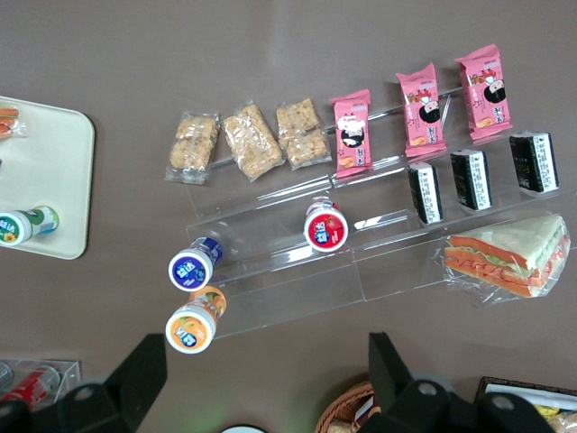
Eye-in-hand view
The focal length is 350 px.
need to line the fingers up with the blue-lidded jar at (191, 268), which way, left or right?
Left.
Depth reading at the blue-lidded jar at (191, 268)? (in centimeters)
About 45.0 centimeters.
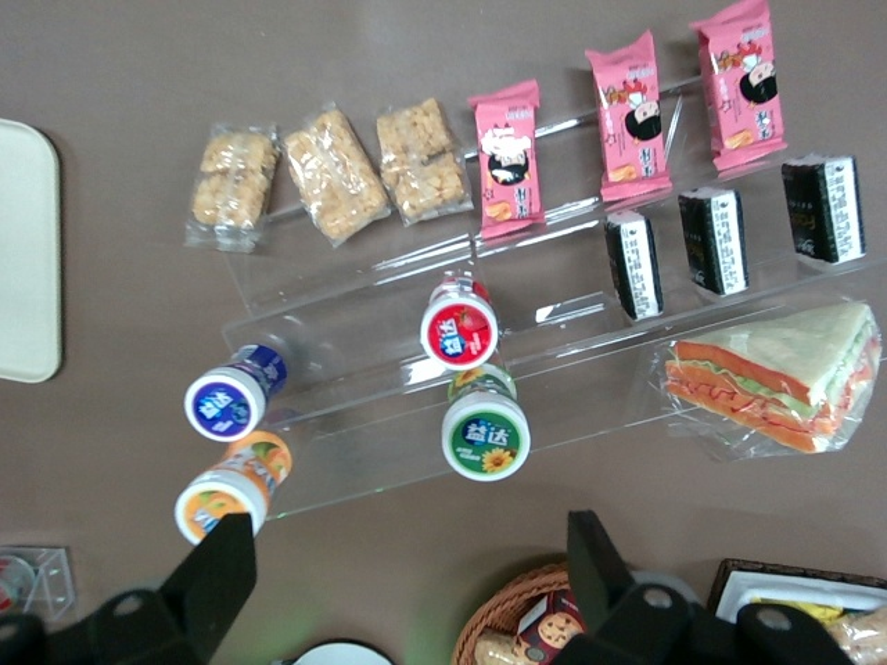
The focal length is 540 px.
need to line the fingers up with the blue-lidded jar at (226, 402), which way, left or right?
Left.
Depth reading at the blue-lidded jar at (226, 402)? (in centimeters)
About 39.5 centimeters.
